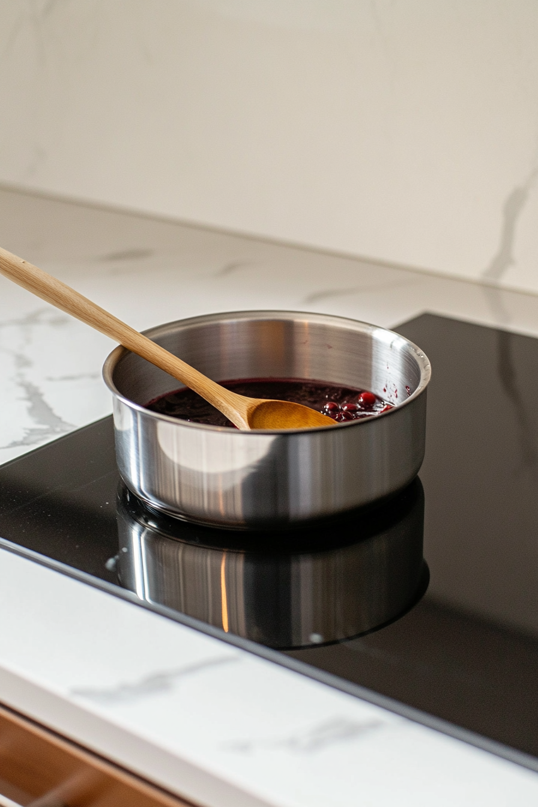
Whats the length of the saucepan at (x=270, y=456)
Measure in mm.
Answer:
178 mm or so.
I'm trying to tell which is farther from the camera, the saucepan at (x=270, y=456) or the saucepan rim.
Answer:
My answer is the saucepan rim.
